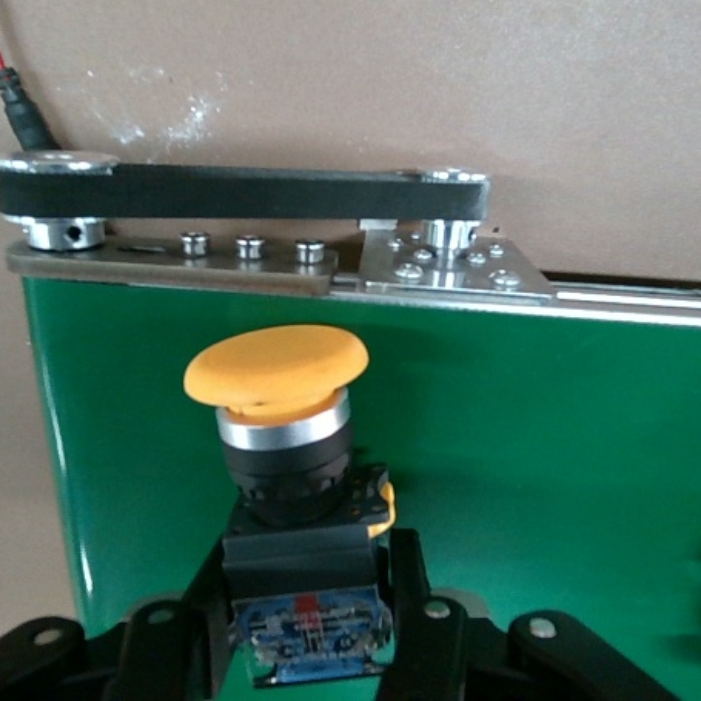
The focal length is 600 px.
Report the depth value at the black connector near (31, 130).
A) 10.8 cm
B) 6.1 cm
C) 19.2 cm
C) 19.2 cm
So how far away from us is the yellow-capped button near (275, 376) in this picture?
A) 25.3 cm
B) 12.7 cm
B) 12.7 cm
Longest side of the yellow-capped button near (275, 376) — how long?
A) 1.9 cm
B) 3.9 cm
B) 3.9 cm
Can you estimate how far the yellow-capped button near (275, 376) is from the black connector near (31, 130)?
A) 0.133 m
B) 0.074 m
A) 0.133 m
